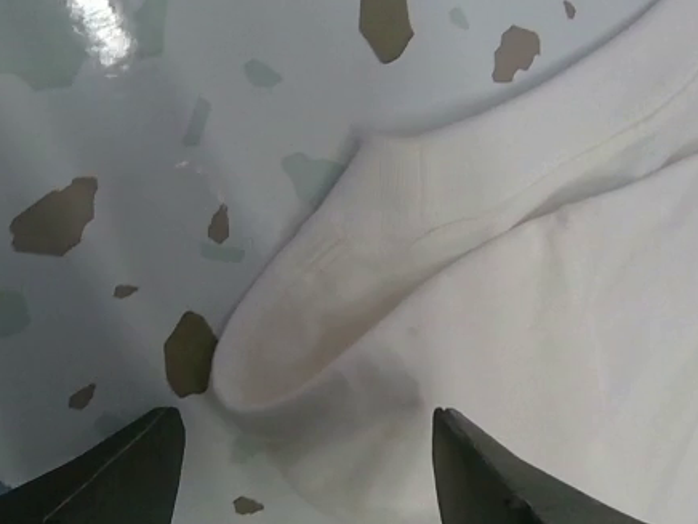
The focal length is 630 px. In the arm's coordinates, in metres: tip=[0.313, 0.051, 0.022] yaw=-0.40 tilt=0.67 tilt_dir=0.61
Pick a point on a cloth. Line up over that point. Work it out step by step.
Cloth: at (593, 266)
Going straight down, the gripper lands at: (287, 403)
Gap right in the image ≈ 0.095 m
Gap up in the image ≈ 0.028 m
Image right, in the arm's axes = (cos(yaw), sin(yaw)) = (cos(-0.40), sin(-0.40)) = (0.921, -0.389)
Image up, in the arm's axes = (-sin(yaw), cos(yaw)) = (0.389, 0.921)
Move = gap right × image right + gap up × image up = 0.095 × (0.921, -0.389) + 0.028 × (0.389, 0.921) = (0.098, -0.011) m
Target = tip + move = (0.313, 0.051) + (0.098, -0.011) = (0.411, 0.040) m
Distance to move = √(0.098² + (-0.011)²) = 0.099 m
Already lined up (within 0.02 m)? 0.099 ≥ 0.02, so no
